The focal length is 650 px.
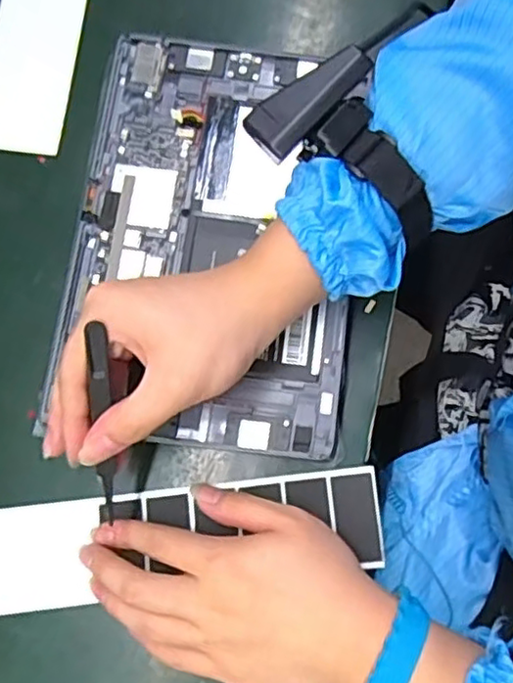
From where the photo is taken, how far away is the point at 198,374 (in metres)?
0.31

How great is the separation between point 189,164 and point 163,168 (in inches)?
0.62

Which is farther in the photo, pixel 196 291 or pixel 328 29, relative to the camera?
pixel 328 29

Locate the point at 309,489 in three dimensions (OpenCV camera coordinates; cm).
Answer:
(3.4, 8.5, 38.0)

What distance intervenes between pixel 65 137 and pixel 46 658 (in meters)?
0.31

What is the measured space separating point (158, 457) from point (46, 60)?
272 mm

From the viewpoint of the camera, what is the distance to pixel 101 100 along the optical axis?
1.392 ft

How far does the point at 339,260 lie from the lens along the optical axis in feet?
1.08

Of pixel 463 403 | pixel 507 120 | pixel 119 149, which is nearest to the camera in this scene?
pixel 507 120

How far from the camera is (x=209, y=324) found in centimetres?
31.3

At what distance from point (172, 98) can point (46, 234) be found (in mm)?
118

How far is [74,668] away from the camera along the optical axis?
0.37 metres

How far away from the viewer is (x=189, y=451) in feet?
1.28

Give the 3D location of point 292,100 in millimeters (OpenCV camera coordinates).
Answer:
(20, -123, 323)

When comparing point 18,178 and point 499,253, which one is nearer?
point 18,178

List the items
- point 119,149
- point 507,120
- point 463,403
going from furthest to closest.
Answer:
point 463,403
point 119,149
point 507,120

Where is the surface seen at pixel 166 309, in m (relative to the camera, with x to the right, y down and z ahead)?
(-0.040, -0.016, 0.312)

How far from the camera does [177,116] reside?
0.41 meters

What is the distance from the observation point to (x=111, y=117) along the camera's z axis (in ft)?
1.37

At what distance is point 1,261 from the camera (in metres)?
0.42

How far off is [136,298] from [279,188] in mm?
130

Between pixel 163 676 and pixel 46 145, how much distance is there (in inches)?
12.88
